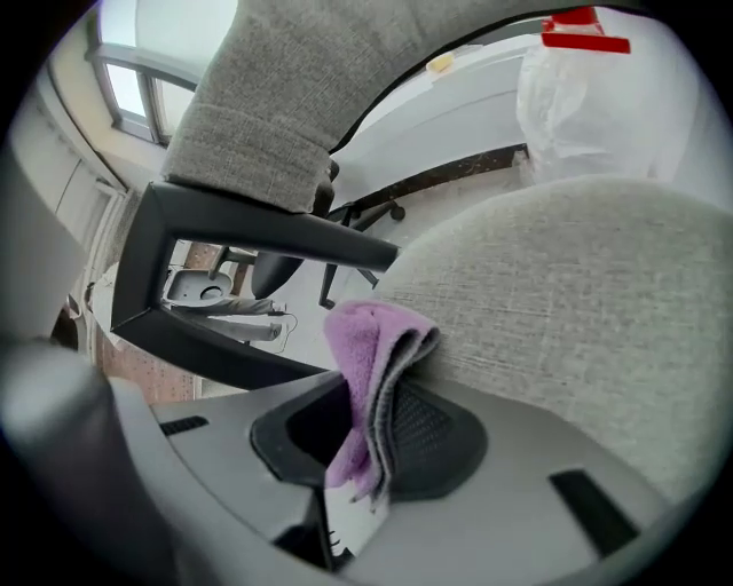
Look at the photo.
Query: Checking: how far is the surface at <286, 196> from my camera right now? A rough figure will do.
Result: 12 cm
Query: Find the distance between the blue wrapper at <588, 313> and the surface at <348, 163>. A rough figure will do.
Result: I can't tell, because I don't see any blue wrapper.
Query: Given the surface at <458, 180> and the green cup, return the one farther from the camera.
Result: There isn't a green cup in this view.
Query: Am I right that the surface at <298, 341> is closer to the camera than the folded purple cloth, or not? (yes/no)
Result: No
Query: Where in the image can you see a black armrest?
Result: <228, 228>
